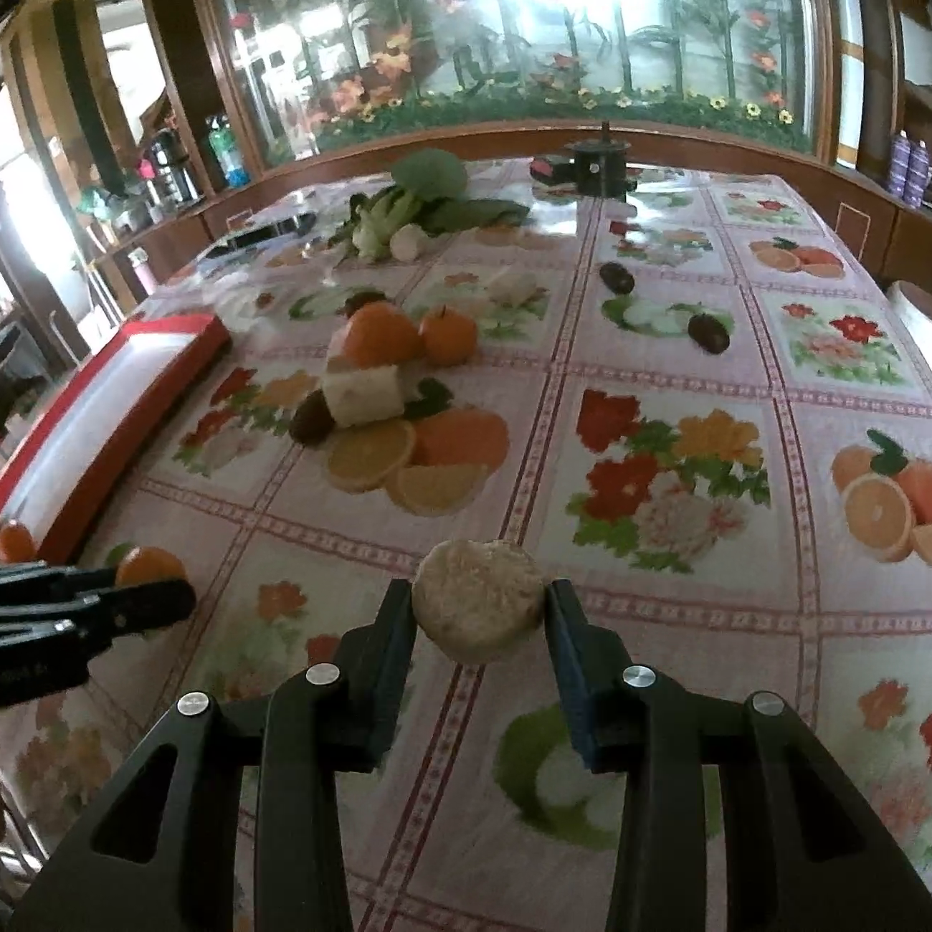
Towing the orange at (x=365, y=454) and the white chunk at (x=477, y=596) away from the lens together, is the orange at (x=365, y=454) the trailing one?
no
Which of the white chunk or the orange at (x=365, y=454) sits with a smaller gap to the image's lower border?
the white chunk
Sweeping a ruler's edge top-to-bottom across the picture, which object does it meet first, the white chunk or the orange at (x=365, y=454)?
the orange
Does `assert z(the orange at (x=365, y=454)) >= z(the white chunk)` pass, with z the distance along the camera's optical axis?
yes
